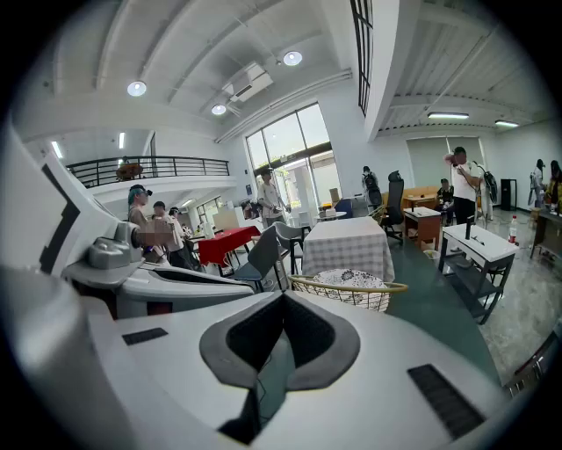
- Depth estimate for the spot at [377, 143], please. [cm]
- 330.9 centimetres.
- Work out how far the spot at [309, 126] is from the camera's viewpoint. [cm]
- 425.6 centimetres.
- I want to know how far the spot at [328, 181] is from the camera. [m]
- 4.629 metres.
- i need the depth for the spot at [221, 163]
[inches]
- 219.6 inches.
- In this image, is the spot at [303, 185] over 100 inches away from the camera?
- Yes.
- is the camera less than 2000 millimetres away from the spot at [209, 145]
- No.
